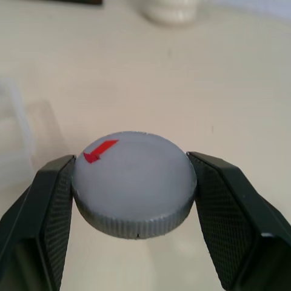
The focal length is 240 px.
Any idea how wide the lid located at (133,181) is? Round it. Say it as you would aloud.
Five centimetres
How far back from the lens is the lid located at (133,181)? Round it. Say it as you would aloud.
Nine centimetres
